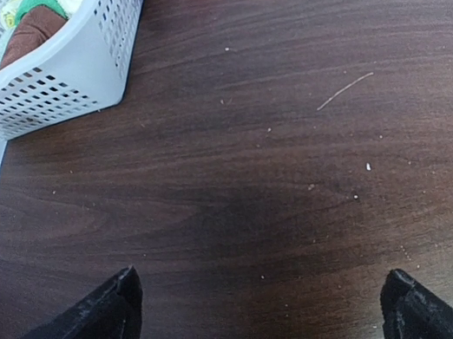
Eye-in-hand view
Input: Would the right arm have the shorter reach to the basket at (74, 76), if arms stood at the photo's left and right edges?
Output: no
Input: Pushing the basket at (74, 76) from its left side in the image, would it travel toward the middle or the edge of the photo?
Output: the middle
